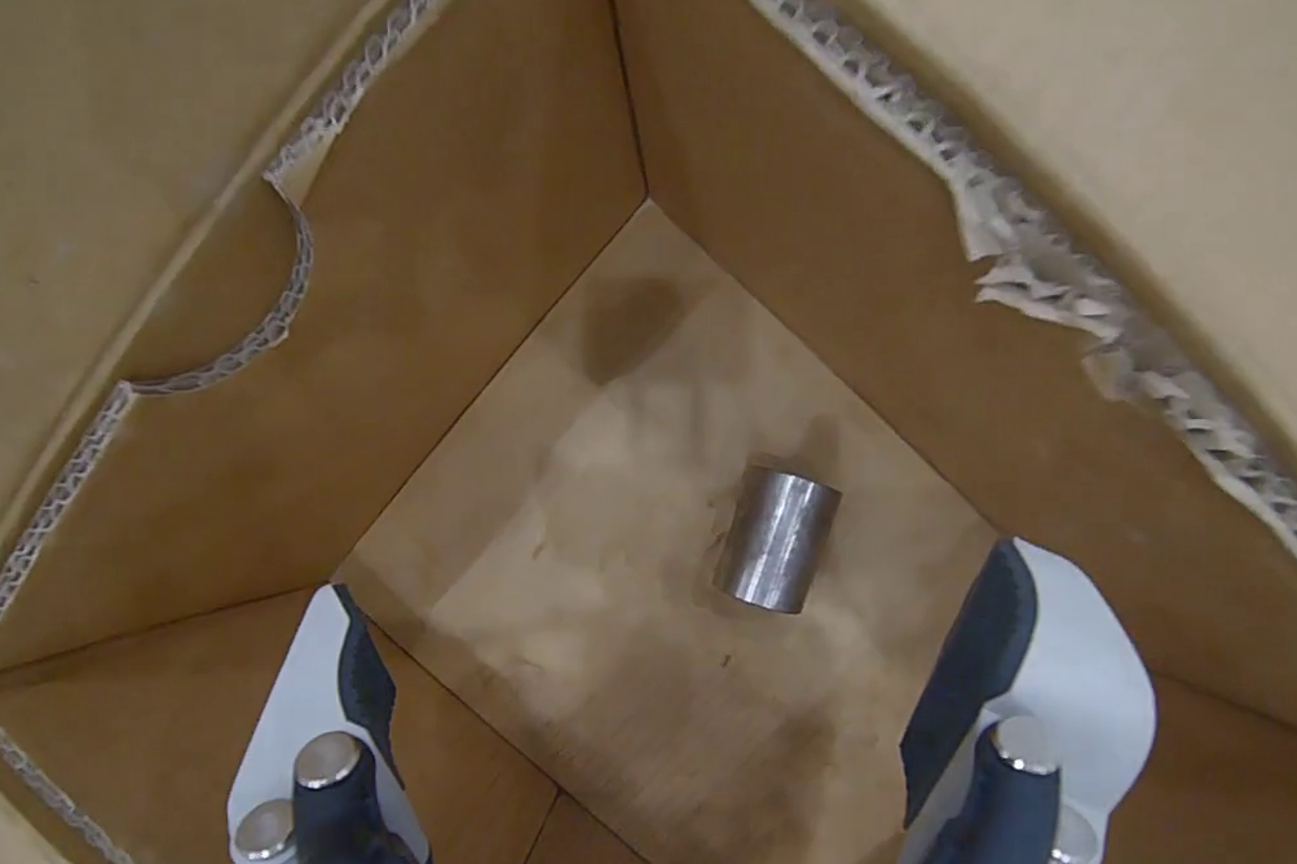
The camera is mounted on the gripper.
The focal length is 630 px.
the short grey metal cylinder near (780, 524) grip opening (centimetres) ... 3.7
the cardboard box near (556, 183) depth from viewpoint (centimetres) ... 19.1
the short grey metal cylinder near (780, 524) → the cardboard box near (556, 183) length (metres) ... 0.140
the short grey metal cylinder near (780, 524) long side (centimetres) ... 5.2
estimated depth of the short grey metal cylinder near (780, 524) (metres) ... 0.239
